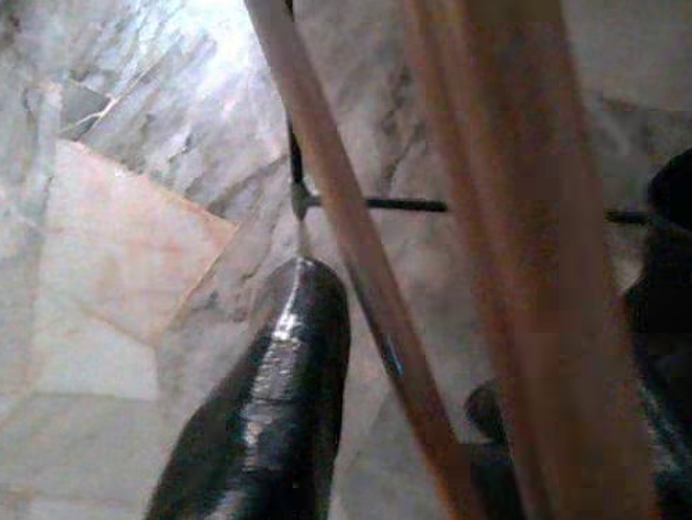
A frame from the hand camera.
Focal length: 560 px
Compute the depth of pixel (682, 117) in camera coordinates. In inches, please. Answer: 34.0
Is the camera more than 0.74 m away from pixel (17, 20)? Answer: Yes.
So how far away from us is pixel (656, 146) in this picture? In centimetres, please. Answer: 84.6
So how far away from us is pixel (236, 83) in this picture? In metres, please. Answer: 0.931
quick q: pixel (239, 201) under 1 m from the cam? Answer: Yes.
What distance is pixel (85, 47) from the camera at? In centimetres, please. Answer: 97.2
